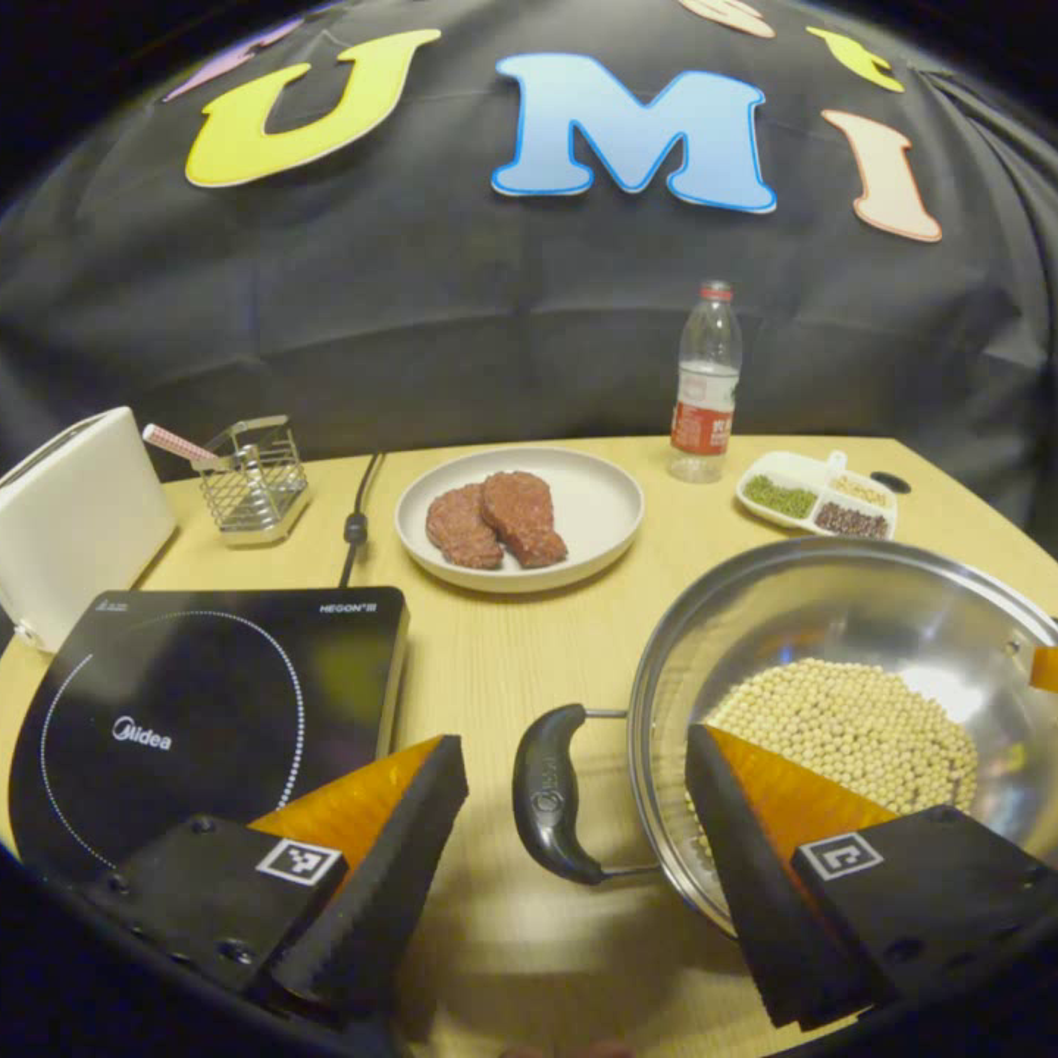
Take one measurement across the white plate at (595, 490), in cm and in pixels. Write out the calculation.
Real size ≈ 21.8 cm
Edge pixels: (396, 520), (639, 520)
Apparent size = 639 − 396 = 243 px
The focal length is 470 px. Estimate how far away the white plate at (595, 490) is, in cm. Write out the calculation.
Distance = focal length × real size ÷ apparent size = 470 × 21.8 ÷ 243 = 42.2 cm
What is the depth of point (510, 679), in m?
0.279
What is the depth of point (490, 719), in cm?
25.2
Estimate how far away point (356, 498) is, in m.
0.476
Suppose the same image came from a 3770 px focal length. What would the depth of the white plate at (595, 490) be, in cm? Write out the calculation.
Distance = focal length × real size ÷ apparent size = 3770 × 21.8 ÷ 243 = 338.2 cm
